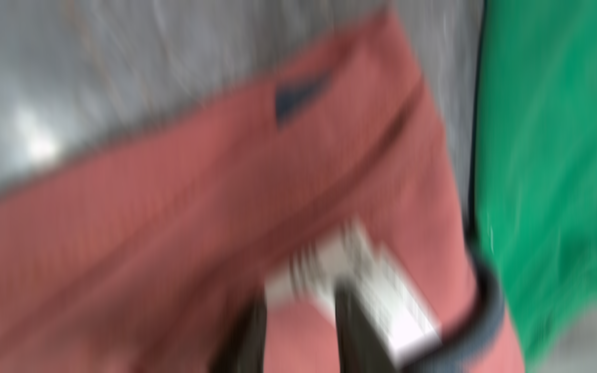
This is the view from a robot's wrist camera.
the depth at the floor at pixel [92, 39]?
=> 6.1 centimetres
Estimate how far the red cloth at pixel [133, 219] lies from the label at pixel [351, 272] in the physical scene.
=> 6.6 centimetres
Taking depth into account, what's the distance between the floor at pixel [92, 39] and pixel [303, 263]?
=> 8.2 centimetres
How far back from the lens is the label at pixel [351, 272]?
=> 8.6 centimetres
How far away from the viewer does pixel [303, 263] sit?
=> 8.7 centimetres
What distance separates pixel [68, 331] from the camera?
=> 7.2 centimetres
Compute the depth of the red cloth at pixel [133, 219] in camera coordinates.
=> 7.1 centimetres
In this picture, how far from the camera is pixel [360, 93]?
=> 8.0 centimetres
